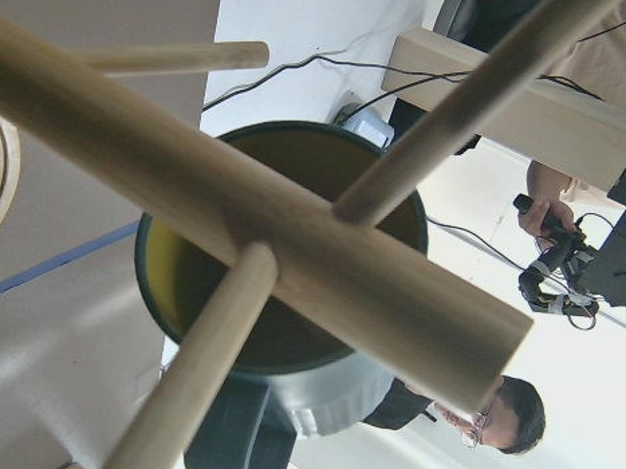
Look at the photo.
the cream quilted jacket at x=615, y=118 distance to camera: not in the image
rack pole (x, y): x=168, y=162
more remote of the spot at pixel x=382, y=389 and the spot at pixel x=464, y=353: the spot at pixel x=382, y=389
